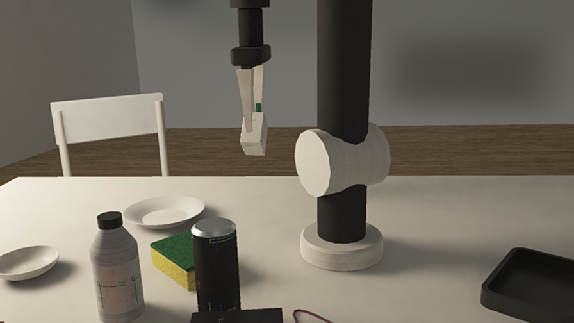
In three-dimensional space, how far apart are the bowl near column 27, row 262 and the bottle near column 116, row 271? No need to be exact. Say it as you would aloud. twenty-seven centimetres
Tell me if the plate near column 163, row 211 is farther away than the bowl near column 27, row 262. yes
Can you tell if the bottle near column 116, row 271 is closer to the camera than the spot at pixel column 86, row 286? yes
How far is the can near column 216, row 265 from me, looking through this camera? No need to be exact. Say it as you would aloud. fifty-eight centimetres
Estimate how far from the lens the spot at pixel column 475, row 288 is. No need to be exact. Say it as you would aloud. sixty-nine centimetres
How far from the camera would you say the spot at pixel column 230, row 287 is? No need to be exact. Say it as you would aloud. fifty-nine centimetres
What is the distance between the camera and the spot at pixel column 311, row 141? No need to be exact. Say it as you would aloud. seventy-three centimetres
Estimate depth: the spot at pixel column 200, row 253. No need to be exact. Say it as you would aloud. fifty-eight centimetres
